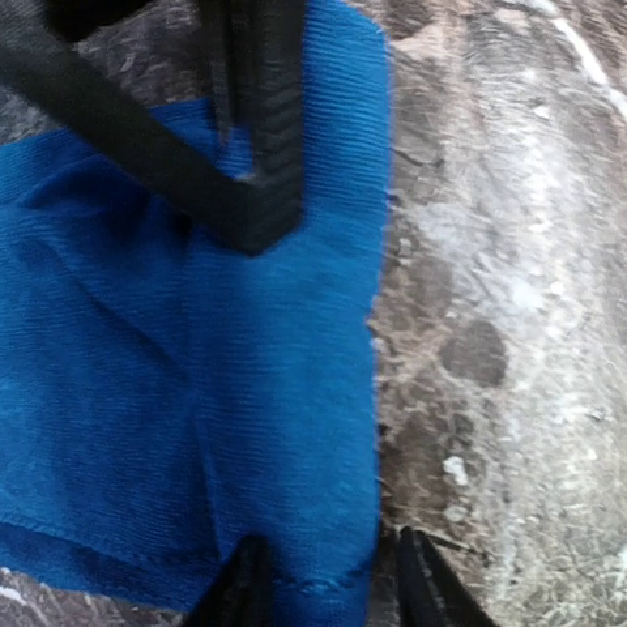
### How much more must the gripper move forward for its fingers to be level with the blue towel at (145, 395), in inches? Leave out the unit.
1.2

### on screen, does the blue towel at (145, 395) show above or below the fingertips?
above

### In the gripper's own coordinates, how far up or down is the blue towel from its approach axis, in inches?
up by 0.9

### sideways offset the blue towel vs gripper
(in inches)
left by 2.0

